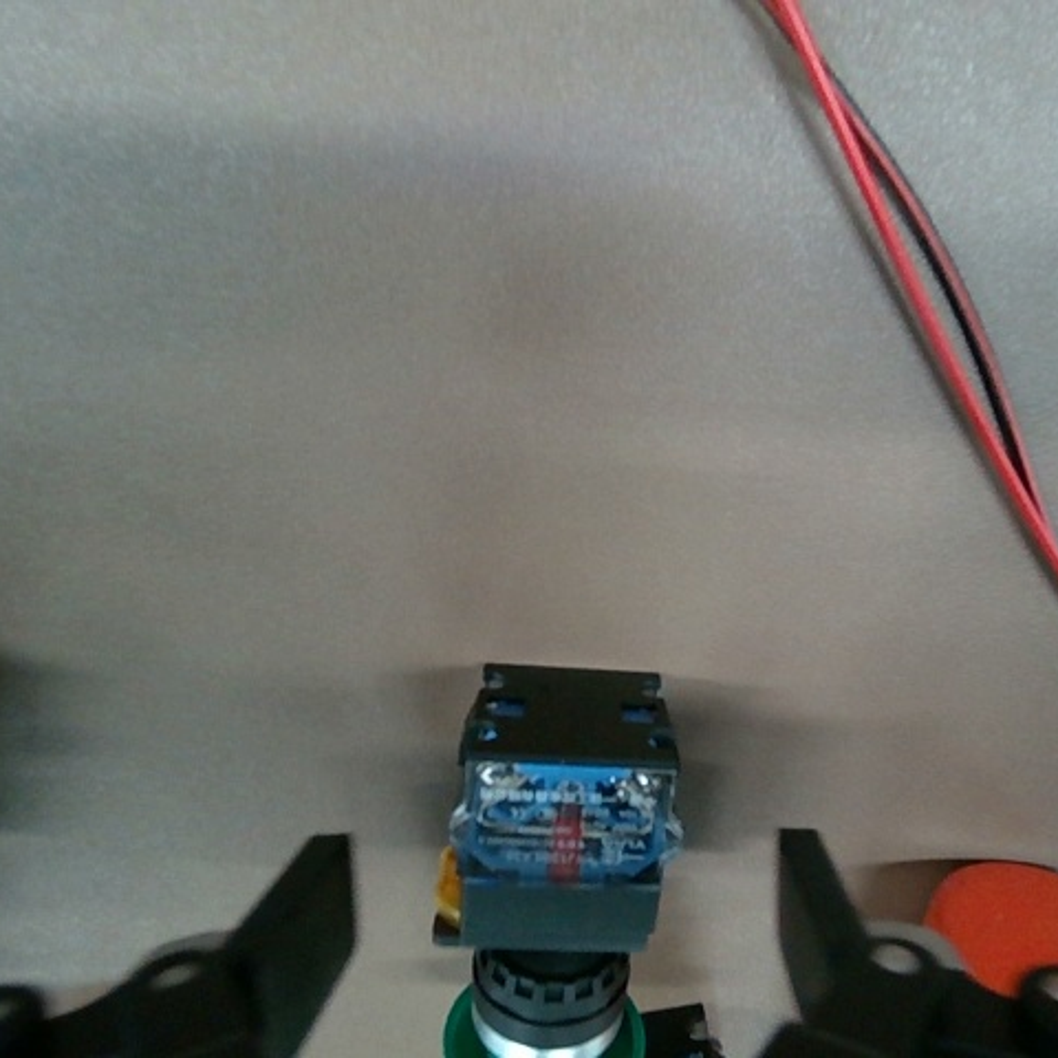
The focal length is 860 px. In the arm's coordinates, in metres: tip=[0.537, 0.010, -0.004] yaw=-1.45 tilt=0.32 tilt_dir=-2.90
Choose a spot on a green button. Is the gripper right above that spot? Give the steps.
Green button: pixel (567, 821)
Spot straight below the gripper: (568, 861)
Gap right in the picture ≈ 0.002 m
Gap up in the picture ≈ 0.029 m
Picture right, in the arm's axes = (cos(yaw), sin(yaw)) = (cos(-1.45), sin(-1.45)) = (0.121, -0.993)
Picture up, in the arm's axes = (-sin(yaw), cos(yaw)) = (0.993, 0.121)
Move = gap right × picture right + gap up × picture up = 0.002 × (0.121, -0.993) + 0.029 × (0.993, 0.121) = (0.029, 0.002) m
Target = tip + move = (0.537, 0.010) + (0.029, 0.002) = (0.566, 0.012) m
Distance to move = √(0.029² + 0.002²) = 0.029 m
Lined up (within 0.02 m)? 0.029 ≥ 0.02, so no
